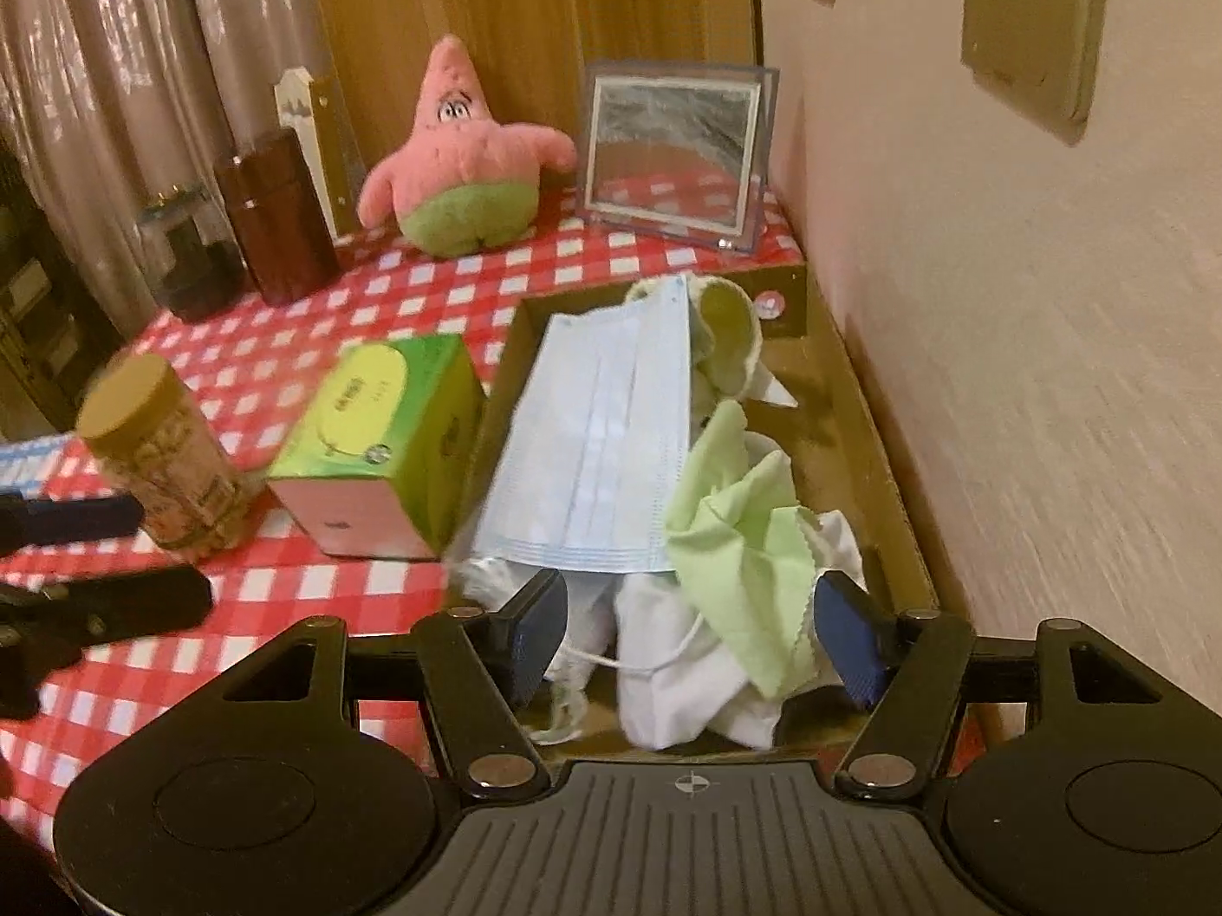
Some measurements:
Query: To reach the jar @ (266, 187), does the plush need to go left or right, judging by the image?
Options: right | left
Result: left
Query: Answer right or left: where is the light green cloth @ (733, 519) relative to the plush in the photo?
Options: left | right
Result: right
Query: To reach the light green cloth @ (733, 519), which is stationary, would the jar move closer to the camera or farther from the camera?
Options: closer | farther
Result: closer
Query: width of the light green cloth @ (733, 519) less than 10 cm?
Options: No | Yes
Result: Yes
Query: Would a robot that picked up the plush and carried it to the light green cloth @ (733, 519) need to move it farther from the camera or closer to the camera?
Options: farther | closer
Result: closer
